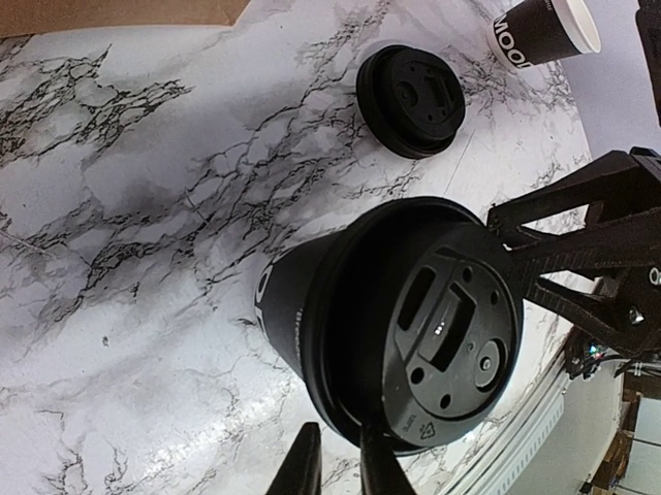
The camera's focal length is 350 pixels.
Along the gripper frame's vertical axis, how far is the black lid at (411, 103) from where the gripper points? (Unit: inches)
Up: 3.5 inches
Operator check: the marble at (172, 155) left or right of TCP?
Left
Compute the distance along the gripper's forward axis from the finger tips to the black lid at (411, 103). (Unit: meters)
0.183 meters
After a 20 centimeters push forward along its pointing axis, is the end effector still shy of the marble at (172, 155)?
No
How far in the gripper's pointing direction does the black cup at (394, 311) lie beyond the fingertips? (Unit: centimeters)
1.1 centimeters
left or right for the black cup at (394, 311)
Right
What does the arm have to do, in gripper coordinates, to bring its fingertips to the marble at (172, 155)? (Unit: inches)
Left: 3.5 inches / up: 2.6 inches / forward: 4.4 inches
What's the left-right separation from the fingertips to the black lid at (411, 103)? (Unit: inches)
Right: 2.0 inches
